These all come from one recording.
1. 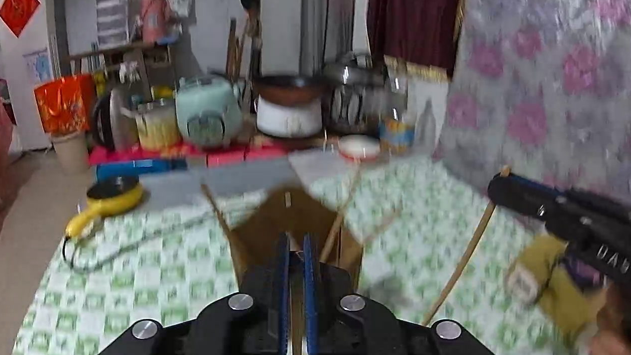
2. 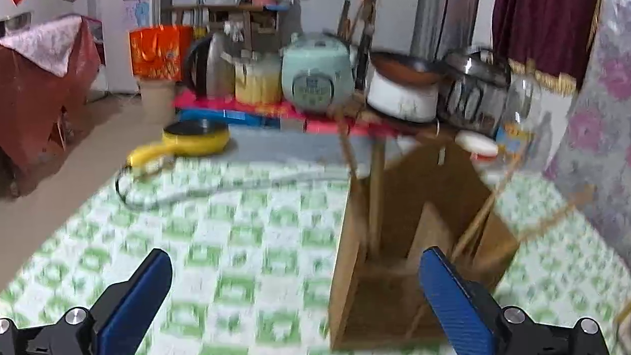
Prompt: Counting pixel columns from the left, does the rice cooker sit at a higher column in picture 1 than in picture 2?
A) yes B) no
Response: B

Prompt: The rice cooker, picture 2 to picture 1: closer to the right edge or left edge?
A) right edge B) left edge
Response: B

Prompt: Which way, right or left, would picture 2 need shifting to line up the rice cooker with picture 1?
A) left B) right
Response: A

